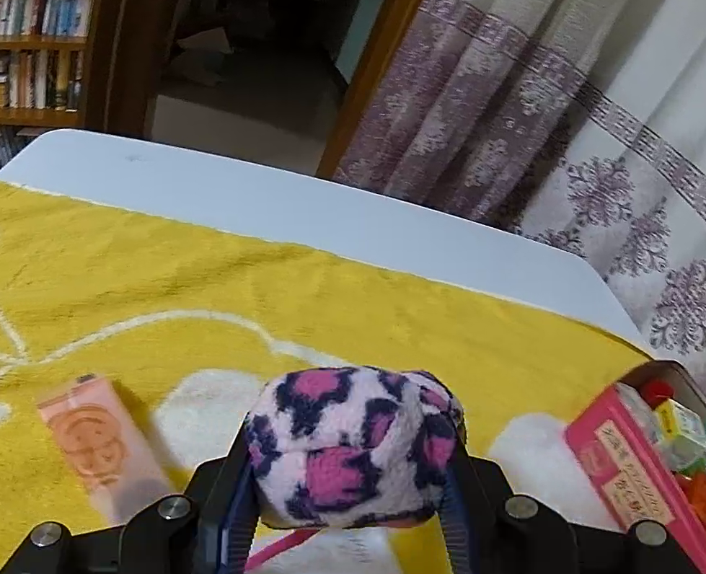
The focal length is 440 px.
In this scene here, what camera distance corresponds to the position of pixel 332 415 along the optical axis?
0.093 m

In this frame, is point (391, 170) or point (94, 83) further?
point (94, 83)

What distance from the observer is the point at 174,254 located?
312 millimetres

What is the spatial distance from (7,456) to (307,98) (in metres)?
3.001

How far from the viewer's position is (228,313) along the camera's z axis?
0.287 m

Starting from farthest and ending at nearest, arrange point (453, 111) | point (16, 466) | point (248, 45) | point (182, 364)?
point (248, 45) → point (453, 111) → point (182, 364) → point (16, 466)

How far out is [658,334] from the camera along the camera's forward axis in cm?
48.3

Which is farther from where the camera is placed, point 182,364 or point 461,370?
point 461,370

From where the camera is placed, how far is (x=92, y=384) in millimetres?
193

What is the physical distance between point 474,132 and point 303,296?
47.8cm

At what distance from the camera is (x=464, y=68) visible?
59.6 centimetres

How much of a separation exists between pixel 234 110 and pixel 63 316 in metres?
2.385

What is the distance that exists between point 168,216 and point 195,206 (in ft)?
0.109

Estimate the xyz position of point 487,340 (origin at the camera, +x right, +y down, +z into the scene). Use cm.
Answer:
(11.6, 4.5, 36.7)

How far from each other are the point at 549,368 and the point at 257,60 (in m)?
3.462

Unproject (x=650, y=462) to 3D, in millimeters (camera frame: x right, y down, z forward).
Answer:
(205, 118, 237)

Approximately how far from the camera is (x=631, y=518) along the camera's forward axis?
0.241 meters

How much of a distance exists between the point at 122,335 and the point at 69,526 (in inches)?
4.77

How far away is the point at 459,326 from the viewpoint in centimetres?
36.8

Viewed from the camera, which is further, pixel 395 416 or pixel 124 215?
pixel 124 215

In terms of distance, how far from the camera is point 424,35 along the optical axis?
65.6cm

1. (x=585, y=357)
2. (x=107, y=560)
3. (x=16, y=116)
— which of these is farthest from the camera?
(x=16, y=116)

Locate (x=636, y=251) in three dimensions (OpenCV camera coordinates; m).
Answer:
(0.417, -0.057, 0.556)
